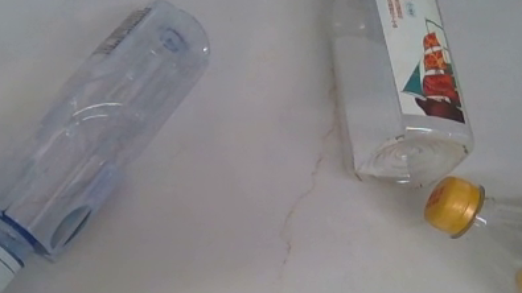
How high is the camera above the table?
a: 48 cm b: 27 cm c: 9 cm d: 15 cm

b

